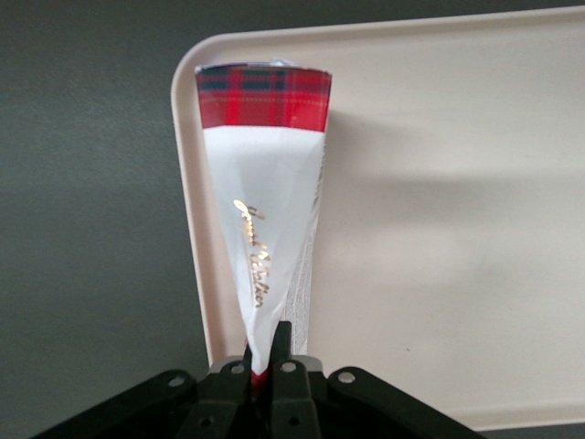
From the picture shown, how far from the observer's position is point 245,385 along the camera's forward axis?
107 millimetres

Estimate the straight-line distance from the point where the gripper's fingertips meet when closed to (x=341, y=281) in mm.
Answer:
84

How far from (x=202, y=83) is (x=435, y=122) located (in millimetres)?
153

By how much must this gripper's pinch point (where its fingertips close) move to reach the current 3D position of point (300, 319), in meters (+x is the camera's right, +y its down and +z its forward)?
(0.015, 0.006, 0.054)

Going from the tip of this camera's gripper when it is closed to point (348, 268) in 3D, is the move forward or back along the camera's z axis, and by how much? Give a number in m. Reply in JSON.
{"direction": "forward", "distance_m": 0.069}

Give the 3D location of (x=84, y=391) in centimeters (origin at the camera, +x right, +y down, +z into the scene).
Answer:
(-14.9, 11.8, 24.9)

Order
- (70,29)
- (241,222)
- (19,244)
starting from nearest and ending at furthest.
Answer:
(241,222)
(70,29)
(19,244)

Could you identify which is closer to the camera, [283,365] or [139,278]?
[283,365]

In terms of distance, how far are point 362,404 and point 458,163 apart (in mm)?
173

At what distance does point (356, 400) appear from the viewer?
0.098 meters

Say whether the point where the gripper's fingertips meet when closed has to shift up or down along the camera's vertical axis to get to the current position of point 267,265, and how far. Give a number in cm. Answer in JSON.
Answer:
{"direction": "up", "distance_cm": 3.9}

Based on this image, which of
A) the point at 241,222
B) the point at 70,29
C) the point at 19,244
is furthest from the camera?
the point at 19,244

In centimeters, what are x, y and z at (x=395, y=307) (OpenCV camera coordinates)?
(6.8, 5.6, 23.9)

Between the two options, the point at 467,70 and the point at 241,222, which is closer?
the point at 241,222

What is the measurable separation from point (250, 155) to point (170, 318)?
0.547 ft

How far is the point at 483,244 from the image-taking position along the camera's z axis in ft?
0.759

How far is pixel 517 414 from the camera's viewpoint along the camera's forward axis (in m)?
0.259

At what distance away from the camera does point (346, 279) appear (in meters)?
0.235

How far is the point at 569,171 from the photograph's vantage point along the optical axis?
0.223 metres

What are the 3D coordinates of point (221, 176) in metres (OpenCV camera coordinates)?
(-0.024, -0.016, 0.118)

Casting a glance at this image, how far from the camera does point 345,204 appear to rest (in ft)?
0.734

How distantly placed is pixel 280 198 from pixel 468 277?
0.175 meters

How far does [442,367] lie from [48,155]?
0.294 metres

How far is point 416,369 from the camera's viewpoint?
0.249 m

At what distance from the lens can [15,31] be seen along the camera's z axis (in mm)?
201

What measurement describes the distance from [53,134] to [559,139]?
1.019 ft

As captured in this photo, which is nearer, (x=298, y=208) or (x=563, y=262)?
(x=298, y=208)
